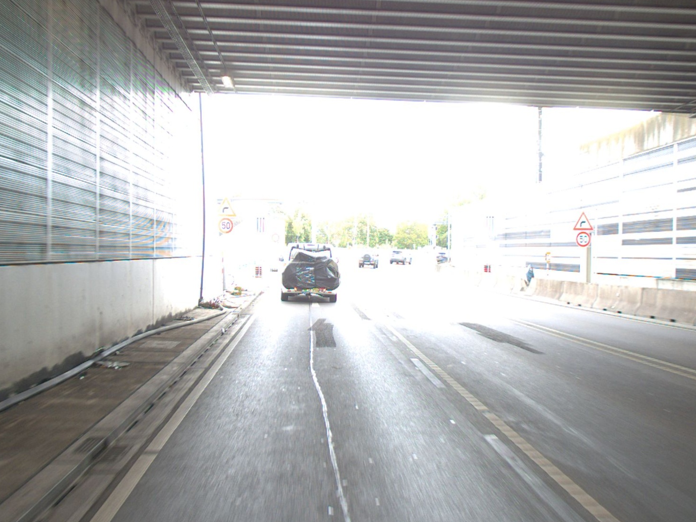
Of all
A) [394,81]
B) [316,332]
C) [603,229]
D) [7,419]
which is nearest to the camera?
[7,419]

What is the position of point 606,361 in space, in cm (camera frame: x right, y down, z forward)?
(396, 147, 1173)

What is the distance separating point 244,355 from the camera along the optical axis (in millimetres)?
11838

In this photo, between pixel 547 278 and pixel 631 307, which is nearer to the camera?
pixel 631 307

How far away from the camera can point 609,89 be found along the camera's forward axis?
59.7ft

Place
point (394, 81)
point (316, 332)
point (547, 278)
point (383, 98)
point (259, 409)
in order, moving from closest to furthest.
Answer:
1. point (259, 409)
2. point (316, 332)
3. point (394, 81)
4. point (383, 98)
5. point (547, 278)

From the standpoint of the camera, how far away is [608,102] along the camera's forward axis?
19.8 metres

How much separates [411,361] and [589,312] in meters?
13.4

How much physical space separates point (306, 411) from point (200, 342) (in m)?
5.49

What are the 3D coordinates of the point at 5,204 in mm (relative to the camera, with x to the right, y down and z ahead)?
(-3344, -525, 7502)

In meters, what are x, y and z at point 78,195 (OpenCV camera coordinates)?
(-3.47, -0.80, 9.88)

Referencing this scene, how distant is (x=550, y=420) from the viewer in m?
7.37

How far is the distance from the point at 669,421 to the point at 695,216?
674 inches

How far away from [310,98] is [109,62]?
8.69 meters

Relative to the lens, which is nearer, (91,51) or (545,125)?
(91,51)

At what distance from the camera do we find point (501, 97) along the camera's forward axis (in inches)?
756

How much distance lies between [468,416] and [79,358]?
5.20m

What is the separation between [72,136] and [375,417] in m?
5.20

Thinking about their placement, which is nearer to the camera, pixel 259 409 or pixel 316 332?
pixel 259 409

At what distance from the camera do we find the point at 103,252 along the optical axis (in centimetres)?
1101

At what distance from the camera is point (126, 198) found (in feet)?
40.6

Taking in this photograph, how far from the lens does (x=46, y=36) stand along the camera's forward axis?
8575 millimetres

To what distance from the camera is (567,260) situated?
33.6 metres
